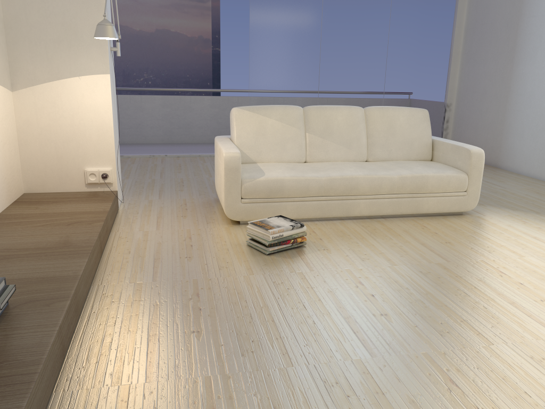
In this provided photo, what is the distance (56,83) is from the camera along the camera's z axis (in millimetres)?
3585

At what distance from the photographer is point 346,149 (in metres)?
4.19

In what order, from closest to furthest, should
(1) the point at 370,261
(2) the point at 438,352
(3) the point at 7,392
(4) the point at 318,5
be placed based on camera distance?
(3) the point at 7,392, (2) the point at 438,352, (1) the point at 370,261, (4) the point at 318,5

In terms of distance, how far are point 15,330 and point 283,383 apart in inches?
40.2

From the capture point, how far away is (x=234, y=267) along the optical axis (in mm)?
2811

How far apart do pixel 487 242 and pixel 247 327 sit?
2.05 meters

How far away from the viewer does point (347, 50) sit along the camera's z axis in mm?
6601

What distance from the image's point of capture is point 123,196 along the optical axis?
13.1 ft

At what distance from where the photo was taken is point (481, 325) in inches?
86.9

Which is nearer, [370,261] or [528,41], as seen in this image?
[370,261]

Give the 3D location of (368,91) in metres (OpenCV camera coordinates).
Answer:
(1.38, -1.63, 6.82)

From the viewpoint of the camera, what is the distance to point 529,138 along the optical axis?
18.6 feet

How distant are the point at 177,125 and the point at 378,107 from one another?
401 centimetres

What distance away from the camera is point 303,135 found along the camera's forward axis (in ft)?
13.6

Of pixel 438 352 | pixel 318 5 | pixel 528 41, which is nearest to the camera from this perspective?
pixel 438 352

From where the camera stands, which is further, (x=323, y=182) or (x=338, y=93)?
(x=338, y=93)

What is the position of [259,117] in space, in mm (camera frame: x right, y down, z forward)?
(-107, -743, 4052)

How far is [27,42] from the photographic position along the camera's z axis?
3475mm

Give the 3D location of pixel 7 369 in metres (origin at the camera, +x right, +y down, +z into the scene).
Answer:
(-0.86, 0.54, 1.53)

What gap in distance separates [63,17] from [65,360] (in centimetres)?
267

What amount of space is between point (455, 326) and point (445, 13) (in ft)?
19.2

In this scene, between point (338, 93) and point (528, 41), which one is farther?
point (338, 93)

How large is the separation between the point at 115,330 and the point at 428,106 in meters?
6.18
